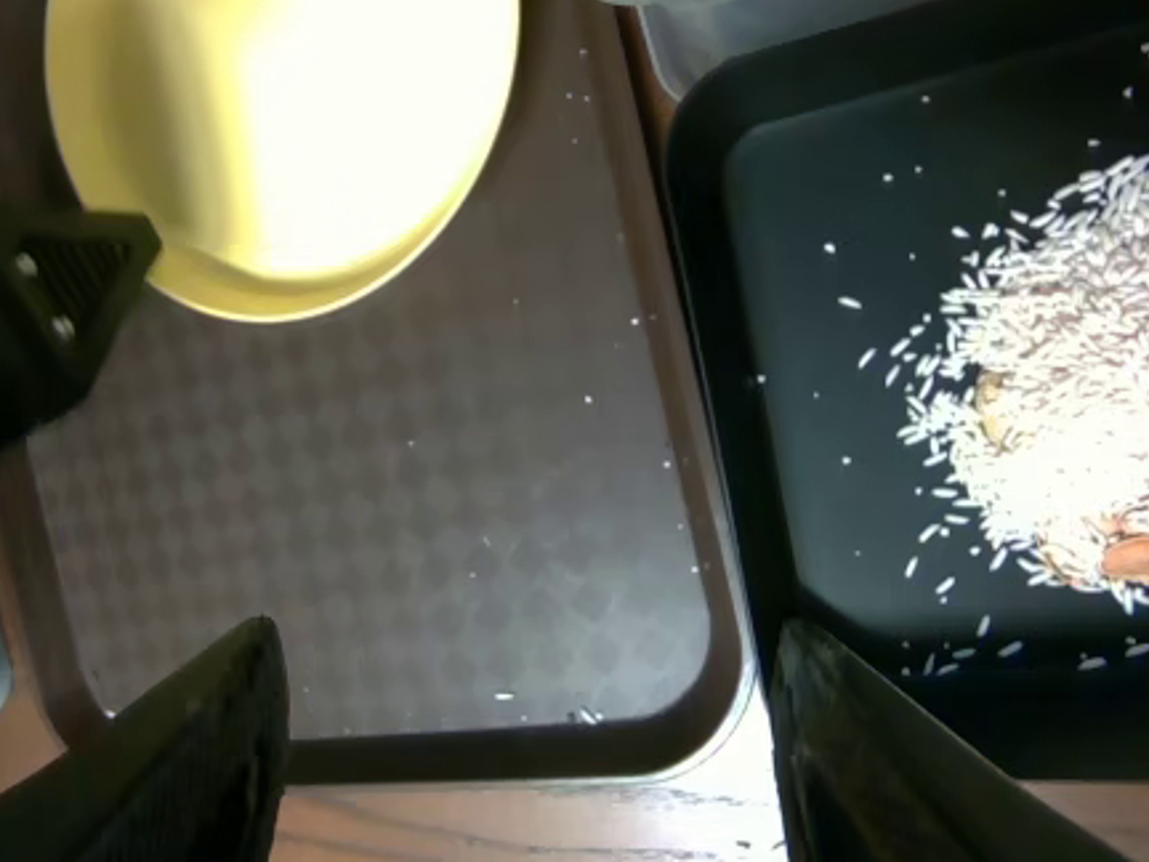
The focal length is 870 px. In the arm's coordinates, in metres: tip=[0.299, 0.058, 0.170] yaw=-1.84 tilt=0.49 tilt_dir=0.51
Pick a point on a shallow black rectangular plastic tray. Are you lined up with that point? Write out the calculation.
Shallow black rectangular plastic tray: pixel (966, 89)
Where the gripper would land: (719, 457)
Offset right in the picture ≈ 0.060 m
Offset up in the picture ≈ 0.101 m
Picture right, in the arm's axes = (cos(yaw), sin(yaw)) = (cos(-1.84), sin(-1.84)) = (-0.266, -0.964)
Picture up, in the arm's axes = (-sin(yaw), cos(yaw)) = (0.964, -0.266)
Move = offset right × picture right + offset up × picture up = 0.060 × (-0.266, -0.964) + 0.101 × (0.964, -0.266) = (0.081, -0.085) m
Goal = tip + move = (0.299, 0.058) + (0.081, -0.085) = (0.380, -0.027) m
Length of the move = √(0.081² + (-0.085)²) = 0.117 m
Lined up (within 0.02 m)? 0.117 ≥ 0.02, so no
